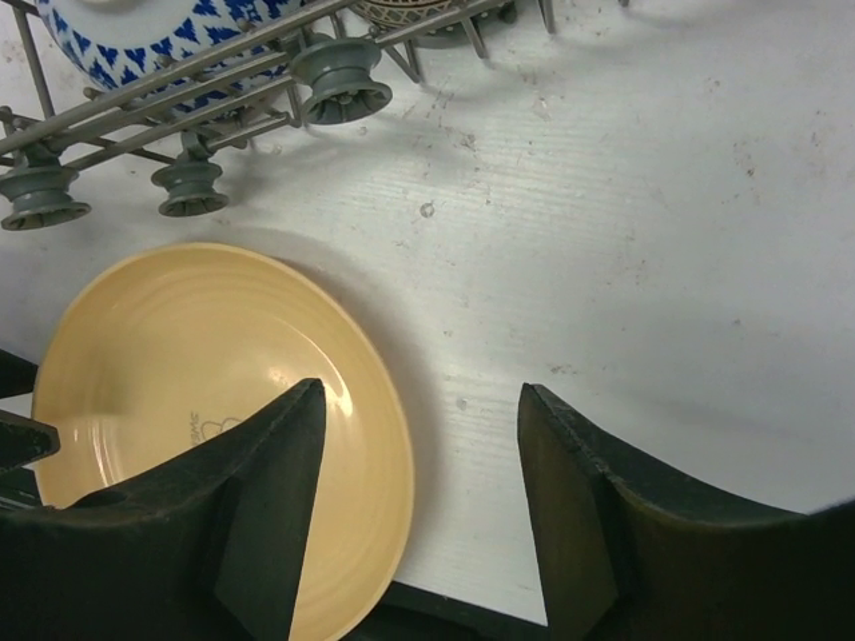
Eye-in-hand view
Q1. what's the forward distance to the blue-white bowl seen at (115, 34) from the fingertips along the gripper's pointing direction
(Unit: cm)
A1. Depth-wise, along the approach, the blue-white bowl seen at (115, 34) lies in front of the fingers by 14.3 cm.

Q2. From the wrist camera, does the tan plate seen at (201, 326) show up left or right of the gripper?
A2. In the photo, the tan plate seen at (201, 326) is found to the left of the gripper.

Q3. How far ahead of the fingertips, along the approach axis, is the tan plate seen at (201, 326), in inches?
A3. The along-axis distance from the fingertips to the tan plate seen at (201, 326) works out to 3.9 in.

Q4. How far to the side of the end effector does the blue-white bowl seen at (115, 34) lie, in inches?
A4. The left/right displacement of the blue-white bowl seen at (115, 34) relative to the tool tip is 4.6 in to the left.

